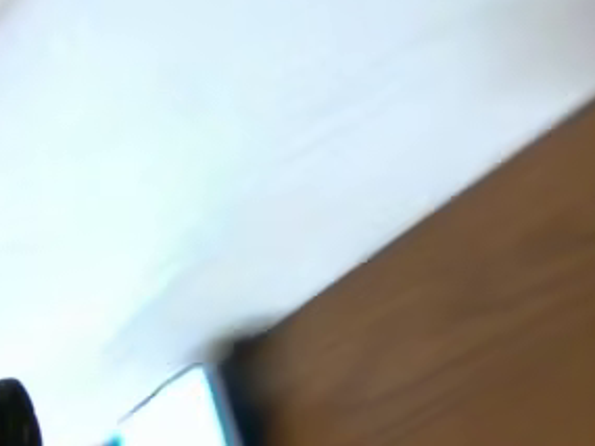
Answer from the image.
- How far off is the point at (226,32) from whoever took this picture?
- approximately 378 mm
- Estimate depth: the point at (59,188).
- approximately 466 mm
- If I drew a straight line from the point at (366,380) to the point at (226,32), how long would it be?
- approximately 305 mm
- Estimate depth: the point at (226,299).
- approximately 597 mm
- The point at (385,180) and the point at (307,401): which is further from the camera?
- the point at (307,401)
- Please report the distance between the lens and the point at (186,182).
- approximately 473 mm
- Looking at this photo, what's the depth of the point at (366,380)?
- approximately 550 mm
